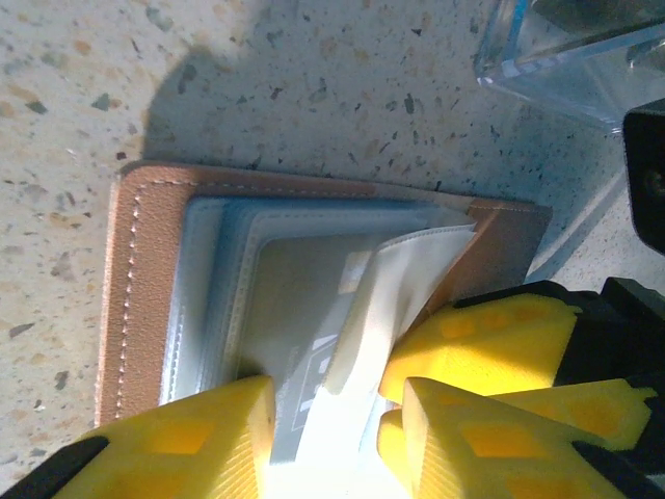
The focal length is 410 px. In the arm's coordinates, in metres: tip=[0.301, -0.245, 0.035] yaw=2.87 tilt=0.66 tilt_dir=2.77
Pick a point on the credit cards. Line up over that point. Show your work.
Credit cards: pixel (296, 312)
Going straight down, the gripper lands at: (301, 358)
Gap right in the image ≈ -0.001 m
Gap up in the image ≈ 0.015 m
Image right, in the arm's axes = (cos(yaw), sin(yaw)) = (cos(2.87), sin(2.87)) = (-0.963, 0.268)
Image up, in the arm's axes = (-sin(yaw), cos(yaw)) = (-0.268, -0.963)
Move = gap right · image right + gap up · image up = -0.001 · (-0.963, 0.268) + 0.015 · (-0.268, -0.963) = (-0.003, -0.015) m
New position = tip + move = (0.301, -0.245) + (-0.003, -0.015) = (0.298, -0.260) m
Length of the move = √((-0.003)² + (-0.015)²) = 0.015 m
Already lined up (within 0.02 m)? 0.015 < 0.02, so yes
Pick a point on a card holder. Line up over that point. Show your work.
Card holder: pixel (141, 291)
Going straight down, the gripper lands at: (301, 358)
Gap right in the image ≈ -0.030 m
Gap up in the image ≈ 0.029 m
Image right, in the arm's axes = (cos(yaw), sin(yaw)) = (cos(2.87), sin(2.87)) = (-0.963, 0.268)
Image up, in the arm's axes = (-sin(yaw), cos(yaw)) = (-0.268, -0.963)
Move = gap right · image right + gap up · image up = -0.030 · (-0.963, 0.268) + 0.029 · (-0.268, -0.963) = (0.021, -0.036) m
New position = tip + move = (0.301, -0.245) + (0.021, -0.036) = (0.322, -0.281) m
Length of the move = √(0.021² + (-0.036)²) = 0.042 m
Already lined up (within 0.02 m)? 0.042 ≥ 0.02, so no
